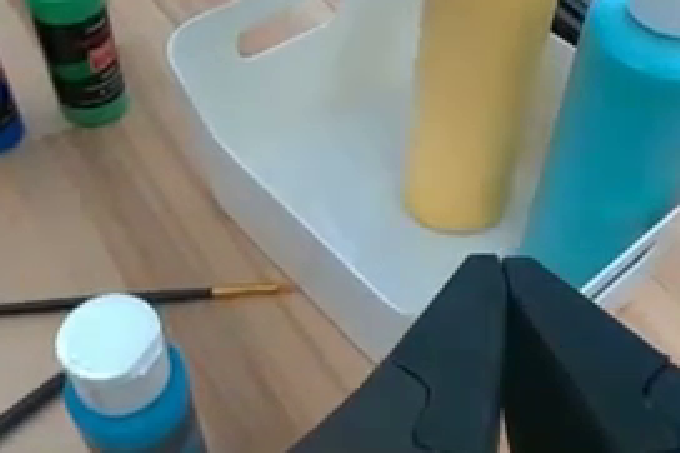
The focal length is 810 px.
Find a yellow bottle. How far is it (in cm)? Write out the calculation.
Location: (478, 73)
Edges: (418, 62), (537, 75)
Span in the image = √((537 − 418)² + (75 − 62)²) = 120 px
Real span ≈ 4.5 cm
Distance = focal length × real span ÷ span in the image = 810 × 4.5 ÷ 120 = 30.4 cm
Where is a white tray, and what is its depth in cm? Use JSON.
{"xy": [296, 123], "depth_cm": 41.3}
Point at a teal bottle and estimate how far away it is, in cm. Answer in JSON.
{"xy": [633, 123], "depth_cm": 26.4}
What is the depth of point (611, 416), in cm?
6.5
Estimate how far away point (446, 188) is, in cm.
35.0
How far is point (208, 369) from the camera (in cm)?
32.0
